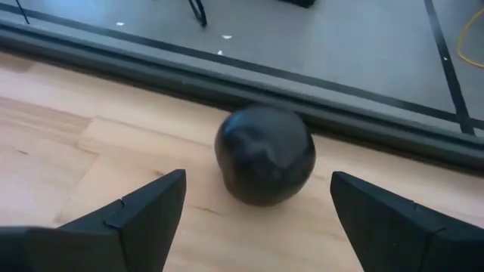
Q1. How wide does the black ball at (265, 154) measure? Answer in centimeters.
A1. 5.3 centimeters

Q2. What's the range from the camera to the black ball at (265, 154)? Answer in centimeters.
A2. 12.2 centimeters

